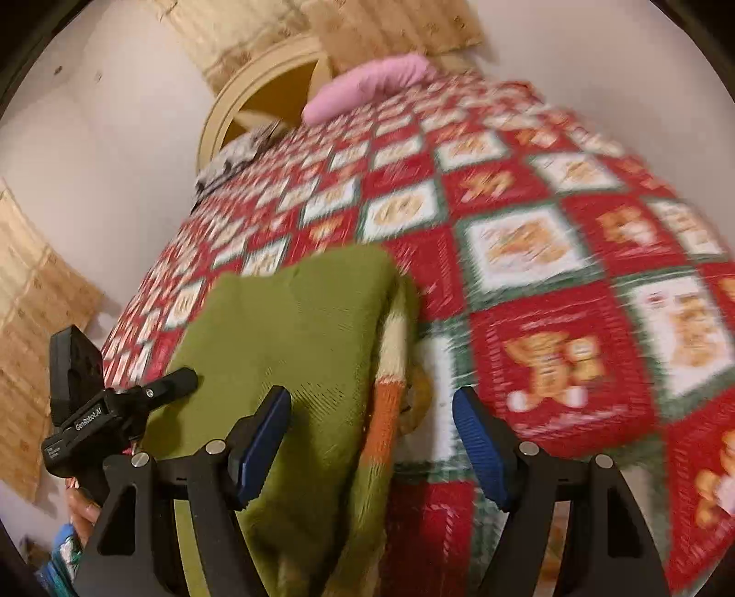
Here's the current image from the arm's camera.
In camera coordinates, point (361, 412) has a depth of 112 mm.
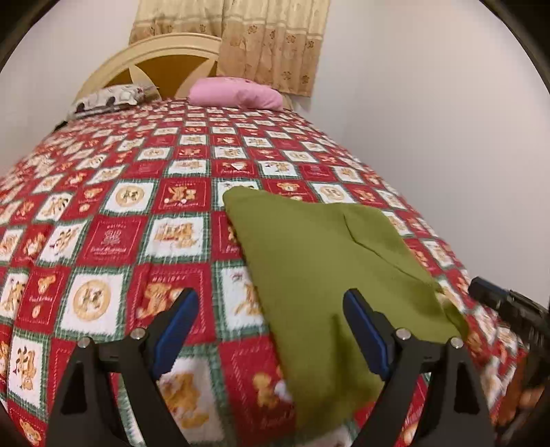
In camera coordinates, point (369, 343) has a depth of 75 mm.
